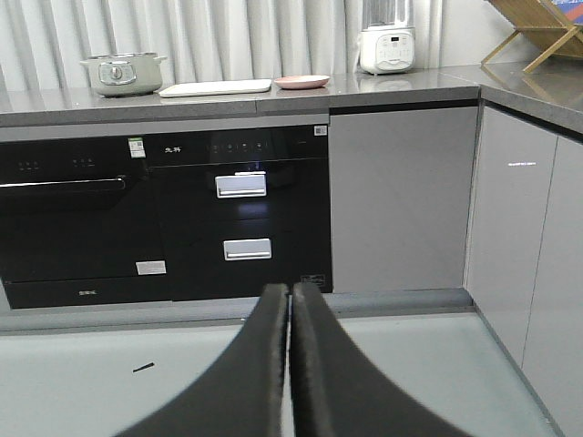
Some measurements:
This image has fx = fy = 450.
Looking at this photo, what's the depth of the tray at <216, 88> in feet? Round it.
5 feet
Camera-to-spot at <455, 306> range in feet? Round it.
6 feet
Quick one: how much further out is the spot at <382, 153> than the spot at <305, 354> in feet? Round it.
5 feet
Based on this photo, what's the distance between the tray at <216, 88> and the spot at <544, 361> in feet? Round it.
4 feet
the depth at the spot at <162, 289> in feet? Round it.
5 feet
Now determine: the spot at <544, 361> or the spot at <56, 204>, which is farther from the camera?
the spot at <56, 204>
